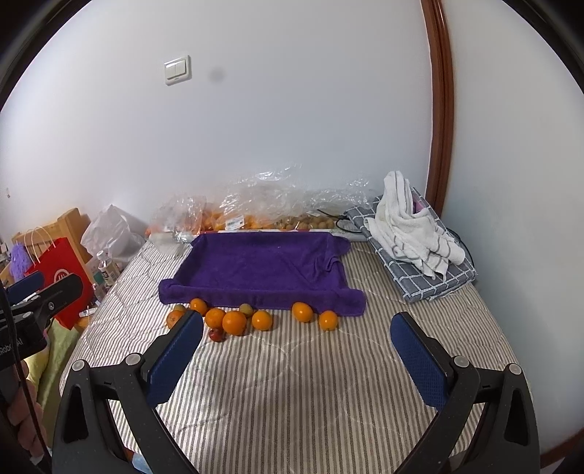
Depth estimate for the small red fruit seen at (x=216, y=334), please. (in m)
0.332 m.
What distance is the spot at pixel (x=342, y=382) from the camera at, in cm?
27.2 cm.
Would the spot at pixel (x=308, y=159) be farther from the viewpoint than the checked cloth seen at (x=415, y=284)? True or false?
True.
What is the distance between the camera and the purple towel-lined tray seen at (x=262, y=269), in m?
0.487 m.
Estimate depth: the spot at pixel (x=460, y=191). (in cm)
53.4 cm.
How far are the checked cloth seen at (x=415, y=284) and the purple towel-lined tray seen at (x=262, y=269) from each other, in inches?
12.6 in.
